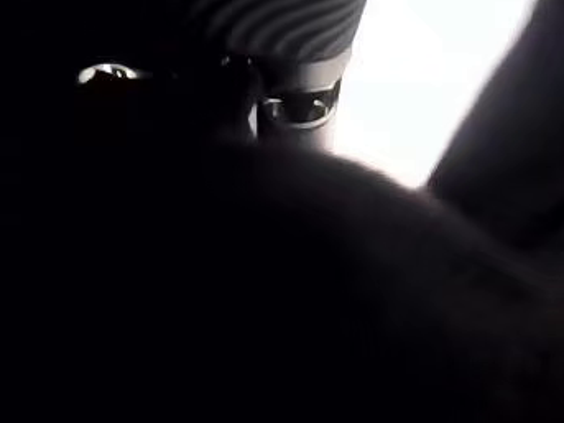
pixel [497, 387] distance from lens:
9.3 centimetres
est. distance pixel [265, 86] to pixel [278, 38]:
1.7 centimetres
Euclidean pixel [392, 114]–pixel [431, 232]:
12.3 centimetres
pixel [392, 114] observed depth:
18.1 centimetres
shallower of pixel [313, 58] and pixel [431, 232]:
pixel [431, 232]
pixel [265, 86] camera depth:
14.2 centimetres
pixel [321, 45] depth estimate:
13.6 centimetres
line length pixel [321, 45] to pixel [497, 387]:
9.2 centimetres
